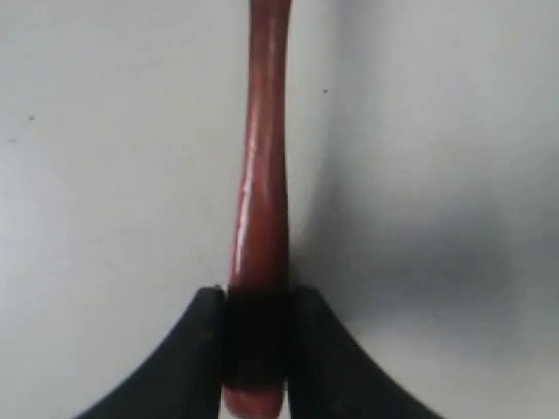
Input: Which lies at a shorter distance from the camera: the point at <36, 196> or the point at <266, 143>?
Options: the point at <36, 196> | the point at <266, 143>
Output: the point at <266, 143>
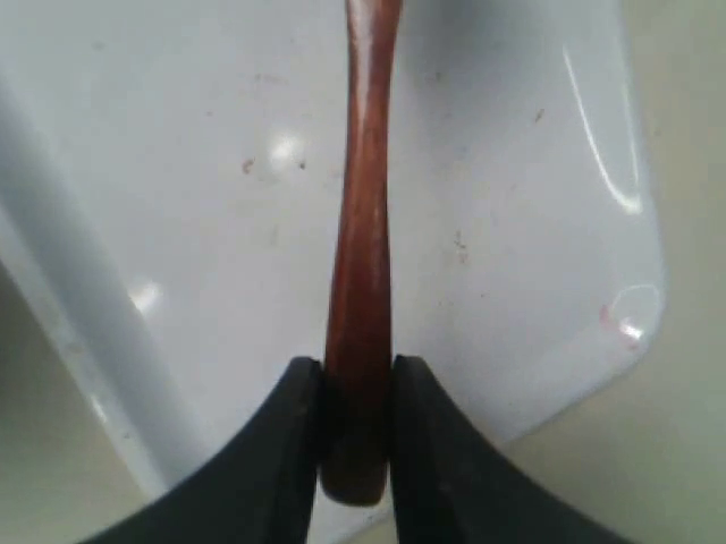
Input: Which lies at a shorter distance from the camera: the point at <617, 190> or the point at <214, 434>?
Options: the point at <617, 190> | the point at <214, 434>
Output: the point at <214, 434>
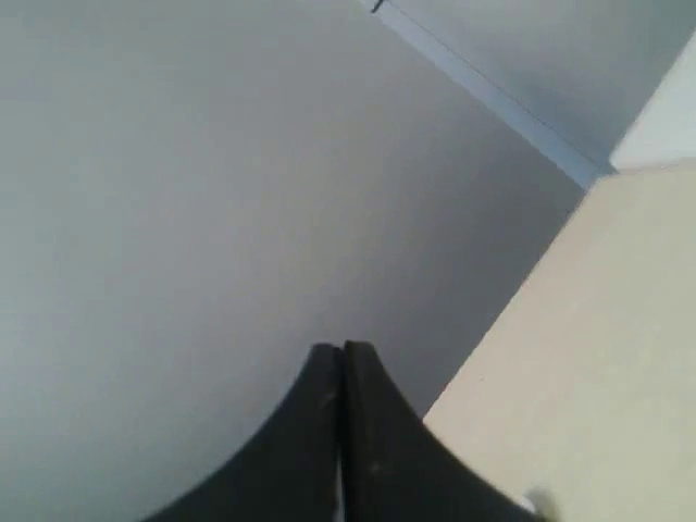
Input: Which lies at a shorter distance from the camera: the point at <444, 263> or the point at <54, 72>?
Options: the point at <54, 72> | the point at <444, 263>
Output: the point at <54, 72>
